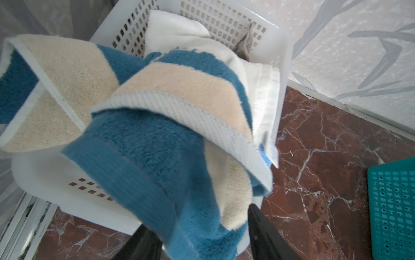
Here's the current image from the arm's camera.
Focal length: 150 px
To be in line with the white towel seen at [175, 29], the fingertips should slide 49 mm to the left.
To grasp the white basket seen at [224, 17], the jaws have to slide right.
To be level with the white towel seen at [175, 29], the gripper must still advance 228 mm.
